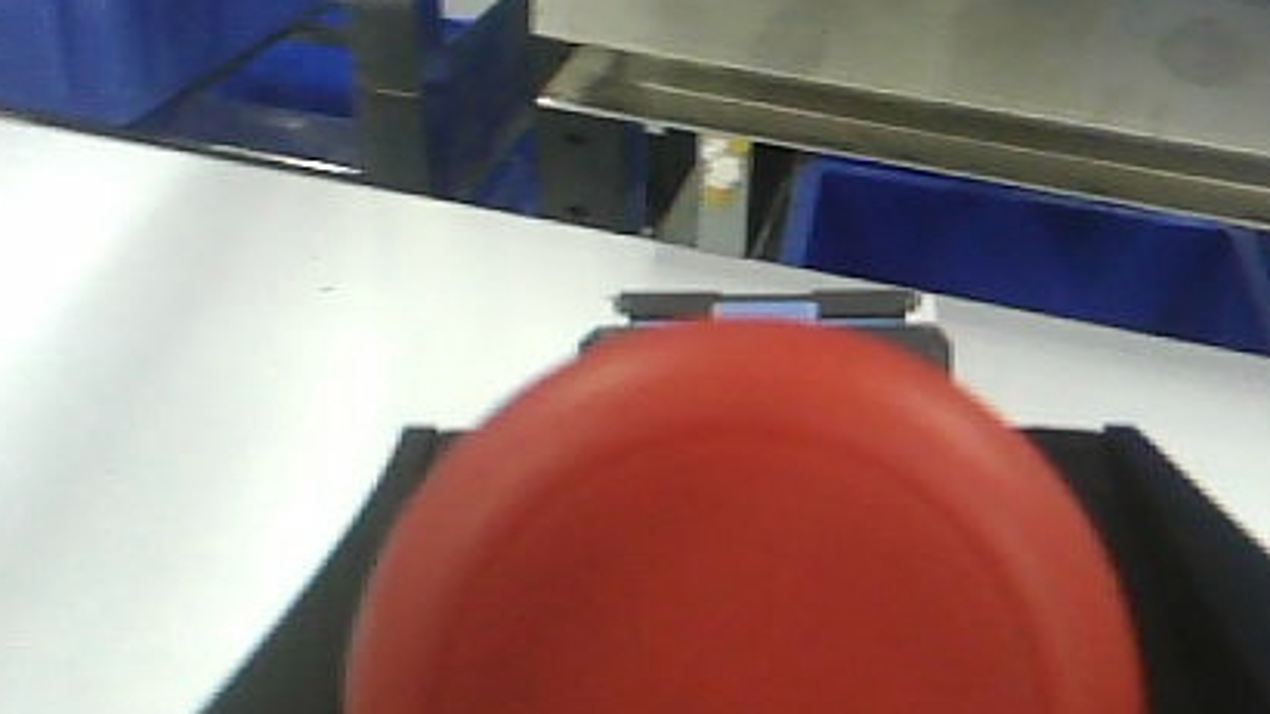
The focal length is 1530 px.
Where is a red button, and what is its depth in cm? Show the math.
Pixel: (743, 638)
Opposite edges: (359, 622), (1129, 622)
Size in the image = 1129 - 359 = 770 px
Real size: about 4.0 cm
Distance from the camera = focal length * real size / size in the image = 1530 * 4.0 / 770 = 7.9 cm
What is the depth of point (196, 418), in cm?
57.9
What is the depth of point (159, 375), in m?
0.595
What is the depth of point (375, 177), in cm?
79.9
